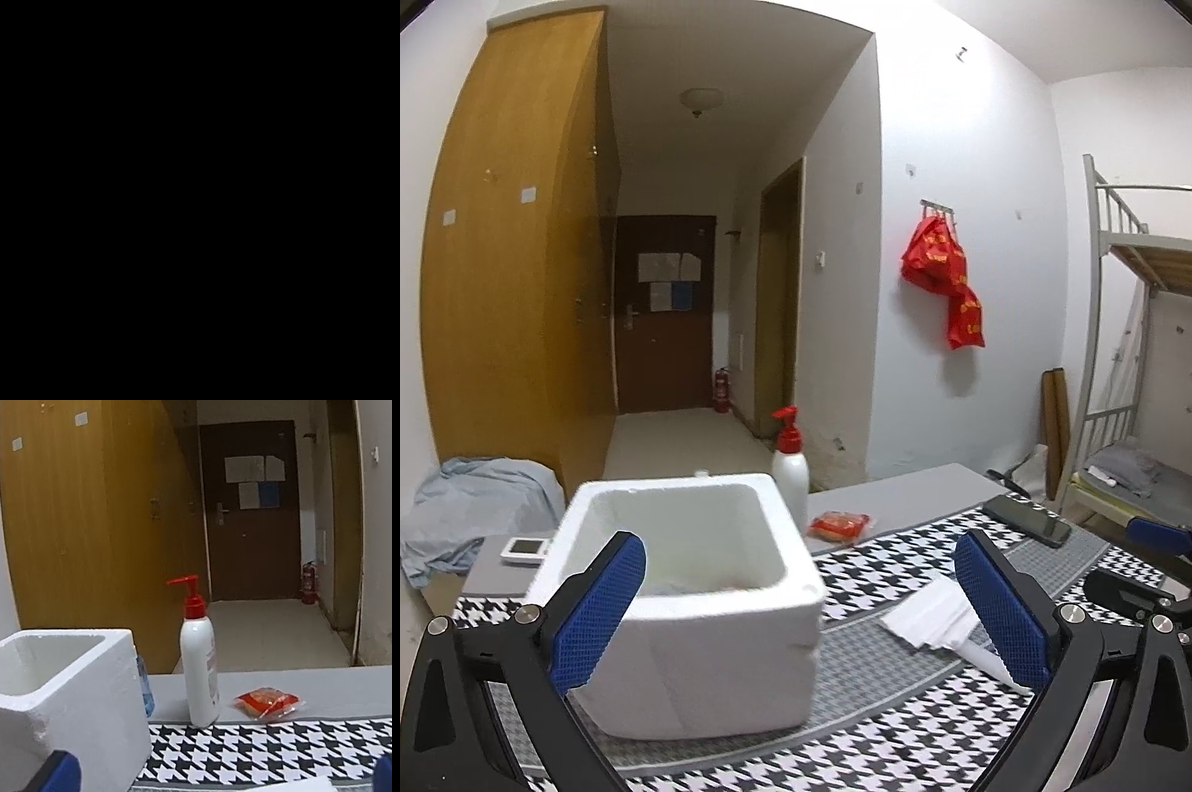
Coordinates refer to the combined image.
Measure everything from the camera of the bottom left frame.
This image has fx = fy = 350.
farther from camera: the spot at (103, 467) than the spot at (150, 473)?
No
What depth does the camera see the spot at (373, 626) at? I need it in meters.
1.81 m
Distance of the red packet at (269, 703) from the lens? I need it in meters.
0.45 m
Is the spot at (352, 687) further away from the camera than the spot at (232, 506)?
No
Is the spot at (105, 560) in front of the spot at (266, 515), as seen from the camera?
Yes
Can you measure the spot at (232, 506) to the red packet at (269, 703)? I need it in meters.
3.58 m
